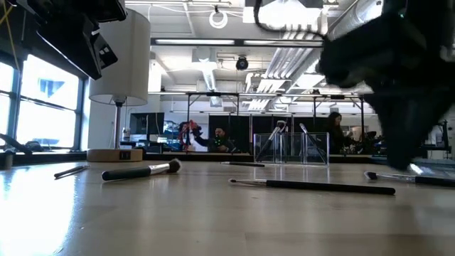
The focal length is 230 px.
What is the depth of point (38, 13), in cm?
28.3
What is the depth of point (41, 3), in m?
0.27
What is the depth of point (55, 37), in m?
0.29
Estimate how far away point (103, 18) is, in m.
0.35
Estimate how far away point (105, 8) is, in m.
0.33
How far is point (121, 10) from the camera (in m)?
0.34
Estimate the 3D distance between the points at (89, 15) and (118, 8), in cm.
4.8
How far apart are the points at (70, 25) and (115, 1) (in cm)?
7.1
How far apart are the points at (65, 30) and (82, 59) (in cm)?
4.4
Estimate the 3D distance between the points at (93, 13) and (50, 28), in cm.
7.1
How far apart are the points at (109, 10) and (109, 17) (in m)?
0.01
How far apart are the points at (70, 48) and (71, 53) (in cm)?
0.7
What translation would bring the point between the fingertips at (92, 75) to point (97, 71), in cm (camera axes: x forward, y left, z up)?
0.4, -0.3, 0.6
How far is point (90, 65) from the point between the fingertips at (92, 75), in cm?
1.2
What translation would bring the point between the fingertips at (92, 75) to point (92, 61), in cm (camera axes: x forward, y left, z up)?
0.1, 0.1, 1.8
